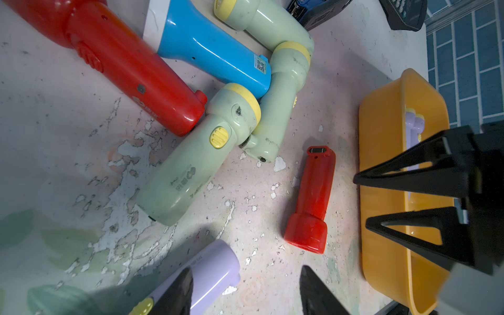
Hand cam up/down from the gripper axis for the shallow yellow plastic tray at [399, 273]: Down
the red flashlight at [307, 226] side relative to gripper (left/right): Right
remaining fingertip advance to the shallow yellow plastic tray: 93mm
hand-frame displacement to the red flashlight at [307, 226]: Right by 66mm, then down by 51mm, then forward by 81mm
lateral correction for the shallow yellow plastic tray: Right
